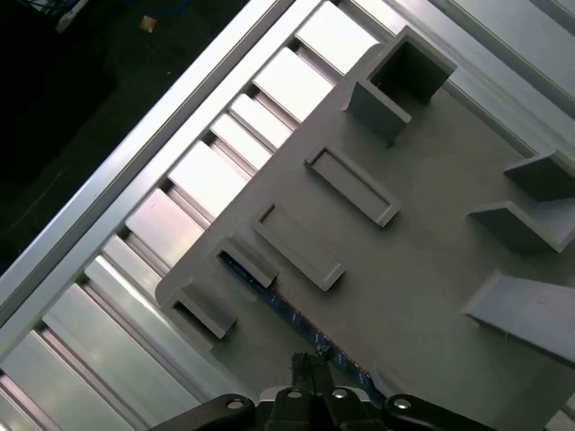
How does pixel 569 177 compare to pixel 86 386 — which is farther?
pixel 86 386

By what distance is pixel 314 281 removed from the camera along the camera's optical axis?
0.196m

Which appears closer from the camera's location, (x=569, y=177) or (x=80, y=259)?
(x=569, y=177)

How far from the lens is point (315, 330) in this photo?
200 mm

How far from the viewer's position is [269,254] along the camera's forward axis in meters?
0.209

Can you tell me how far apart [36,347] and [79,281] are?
48 mm

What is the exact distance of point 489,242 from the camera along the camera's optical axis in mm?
203

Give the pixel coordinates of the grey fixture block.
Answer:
(431, 269)

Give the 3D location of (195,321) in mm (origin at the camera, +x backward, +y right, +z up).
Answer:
(-190, -49, -54)

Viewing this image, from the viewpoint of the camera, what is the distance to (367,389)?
18.5 cm

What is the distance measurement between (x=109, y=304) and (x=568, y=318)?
0.772 ft

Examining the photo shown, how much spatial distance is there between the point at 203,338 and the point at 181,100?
0.144 m

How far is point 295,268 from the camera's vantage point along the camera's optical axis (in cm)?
20.8

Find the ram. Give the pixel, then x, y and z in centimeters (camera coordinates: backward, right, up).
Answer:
[283,311], at (-20.1, -0.2, -5.1)

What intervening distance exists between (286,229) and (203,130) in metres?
0.083

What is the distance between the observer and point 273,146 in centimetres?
22.0

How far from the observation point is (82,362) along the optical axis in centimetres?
21.9

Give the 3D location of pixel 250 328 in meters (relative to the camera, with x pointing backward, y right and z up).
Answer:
(-0.209, -0.021, -0.063)
